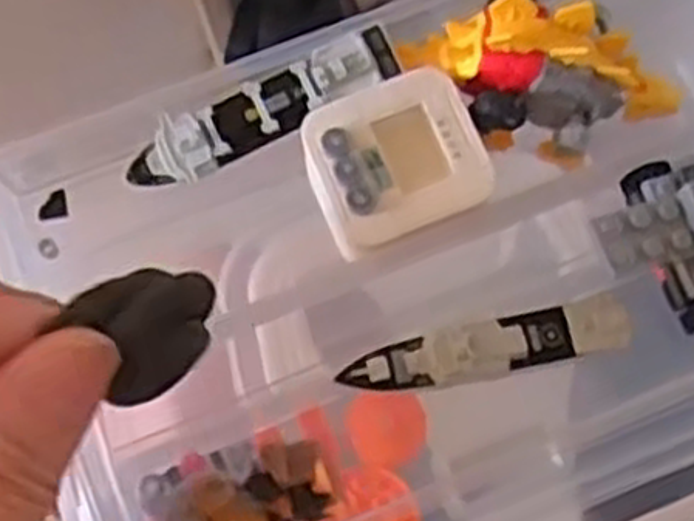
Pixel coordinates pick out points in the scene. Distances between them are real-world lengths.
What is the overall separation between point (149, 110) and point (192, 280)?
6.6 centimetres

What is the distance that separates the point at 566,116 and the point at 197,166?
9.8 centimetres

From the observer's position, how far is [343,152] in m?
0.289

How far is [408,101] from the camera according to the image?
0.296 metres

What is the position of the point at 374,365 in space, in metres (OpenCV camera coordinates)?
(0.007, 0.027, 0.290)

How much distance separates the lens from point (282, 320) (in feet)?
1.316

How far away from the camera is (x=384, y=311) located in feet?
1.494

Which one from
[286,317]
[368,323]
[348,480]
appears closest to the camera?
[348,480]

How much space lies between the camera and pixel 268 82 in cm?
30.0

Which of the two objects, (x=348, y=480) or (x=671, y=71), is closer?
(x=348, y=480)

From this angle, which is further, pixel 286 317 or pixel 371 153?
pixel 286 317

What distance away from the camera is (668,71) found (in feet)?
1.420

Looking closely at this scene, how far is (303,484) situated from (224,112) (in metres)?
0.099

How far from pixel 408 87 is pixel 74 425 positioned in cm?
12.5

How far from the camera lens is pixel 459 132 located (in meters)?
0.292

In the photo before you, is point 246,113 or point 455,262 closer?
point 246,113

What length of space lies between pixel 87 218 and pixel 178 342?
16.8 cm

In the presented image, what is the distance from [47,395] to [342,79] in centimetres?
11.8

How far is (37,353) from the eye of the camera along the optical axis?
0.224 metres

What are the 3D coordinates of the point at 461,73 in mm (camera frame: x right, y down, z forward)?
(29, -48, 297)

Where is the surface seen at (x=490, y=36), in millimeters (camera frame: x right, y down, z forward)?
(36, -56, 289)

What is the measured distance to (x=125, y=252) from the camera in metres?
0.405

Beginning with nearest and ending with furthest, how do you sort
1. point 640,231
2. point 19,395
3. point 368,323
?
point 19,395 < point 640,231 < point 368,323
